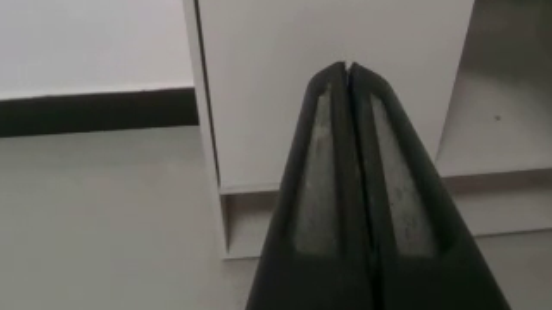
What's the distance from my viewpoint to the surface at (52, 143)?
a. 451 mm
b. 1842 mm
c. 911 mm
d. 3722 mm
c.
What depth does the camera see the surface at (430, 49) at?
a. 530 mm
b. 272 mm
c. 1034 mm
a.
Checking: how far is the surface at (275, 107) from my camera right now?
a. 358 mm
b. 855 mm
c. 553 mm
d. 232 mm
c.
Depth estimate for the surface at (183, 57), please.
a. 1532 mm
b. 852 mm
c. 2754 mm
b.
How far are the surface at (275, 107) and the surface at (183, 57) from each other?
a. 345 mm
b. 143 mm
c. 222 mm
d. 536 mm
a.
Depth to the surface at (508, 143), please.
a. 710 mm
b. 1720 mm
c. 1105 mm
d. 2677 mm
a.
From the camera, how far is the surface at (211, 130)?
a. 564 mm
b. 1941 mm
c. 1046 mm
a.
